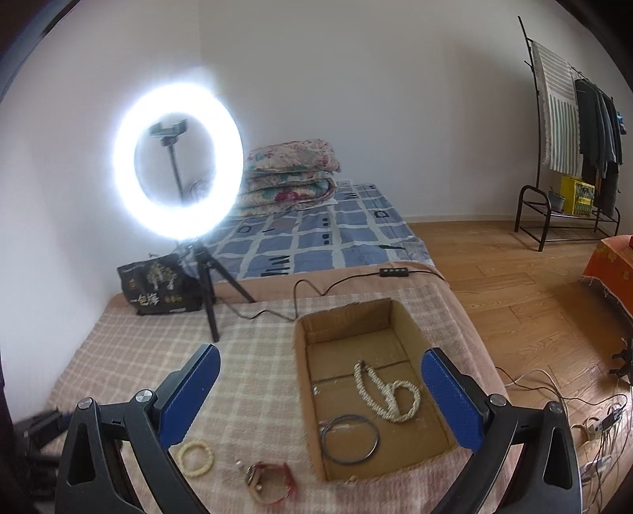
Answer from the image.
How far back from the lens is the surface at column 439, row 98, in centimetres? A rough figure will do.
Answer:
113
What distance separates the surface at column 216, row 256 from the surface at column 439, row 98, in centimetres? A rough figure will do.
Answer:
161
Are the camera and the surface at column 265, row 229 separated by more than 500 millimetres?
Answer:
yes
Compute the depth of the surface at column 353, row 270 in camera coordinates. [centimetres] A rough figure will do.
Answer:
59
